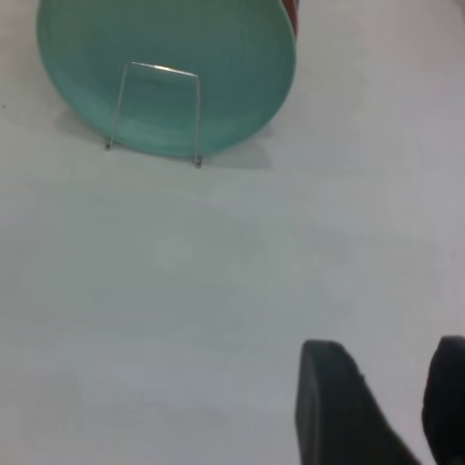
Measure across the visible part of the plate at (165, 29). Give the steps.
Actual size ≈ 20.8 cm
Edge pixels: (52, 83), (292, 83)
Size in the image = 292 − 52 = 240 px
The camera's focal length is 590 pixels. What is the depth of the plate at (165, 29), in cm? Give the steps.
Depth = focal length × actual size / size in the image = 590 × 20.8 / 240 = 51.1 cm
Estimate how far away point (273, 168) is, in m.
0.55
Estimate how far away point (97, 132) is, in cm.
55.6
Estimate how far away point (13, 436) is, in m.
0.41
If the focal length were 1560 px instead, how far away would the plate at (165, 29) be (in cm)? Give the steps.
Depth = focal length × actual size / size in the image = 1560 × 20.8 / 240 = 135.2 cm
